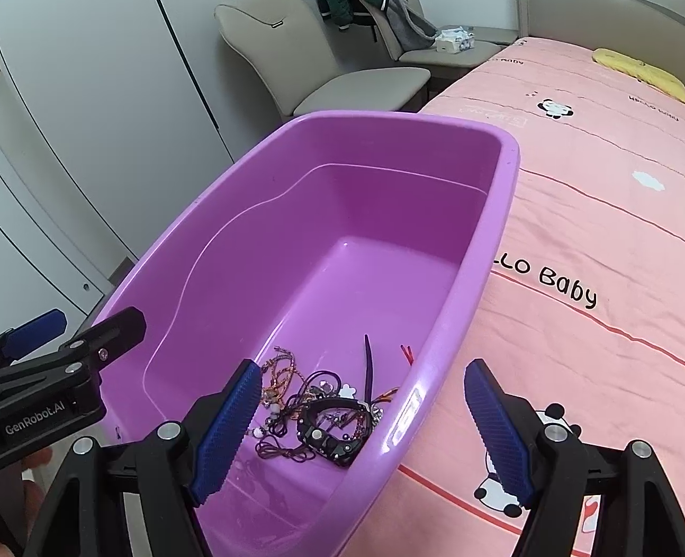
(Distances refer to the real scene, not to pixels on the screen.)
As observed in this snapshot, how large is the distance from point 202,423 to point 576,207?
522 millimetres

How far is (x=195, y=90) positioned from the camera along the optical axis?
882 millimetres

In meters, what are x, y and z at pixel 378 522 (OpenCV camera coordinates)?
(0.028, 0.218, 0.230)

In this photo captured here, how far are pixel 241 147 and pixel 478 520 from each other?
126.9cm

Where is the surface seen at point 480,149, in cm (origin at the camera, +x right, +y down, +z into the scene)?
(12.1, -11.6, 25.5)

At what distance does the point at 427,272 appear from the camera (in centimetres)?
38.4

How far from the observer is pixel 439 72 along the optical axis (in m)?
1.053

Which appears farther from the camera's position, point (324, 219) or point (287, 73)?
point (287, 73)

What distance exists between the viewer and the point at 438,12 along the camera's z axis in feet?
4.577

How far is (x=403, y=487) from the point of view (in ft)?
0.806

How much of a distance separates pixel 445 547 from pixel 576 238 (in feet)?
1.329

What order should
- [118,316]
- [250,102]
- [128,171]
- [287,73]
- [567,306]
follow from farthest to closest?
[250,102], [287,73], [128,171], [567,306], [118,316]

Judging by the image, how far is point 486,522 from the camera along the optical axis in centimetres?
20.3

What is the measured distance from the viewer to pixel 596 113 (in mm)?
554

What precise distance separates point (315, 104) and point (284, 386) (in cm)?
90.5

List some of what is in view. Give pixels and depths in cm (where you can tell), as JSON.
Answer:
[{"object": "pink bedsheet", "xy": [627, 255], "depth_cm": 32.0}, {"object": "studded band", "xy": [330, 436]}]

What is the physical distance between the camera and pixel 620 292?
29.5 centimetres

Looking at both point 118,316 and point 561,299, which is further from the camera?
point 561,299
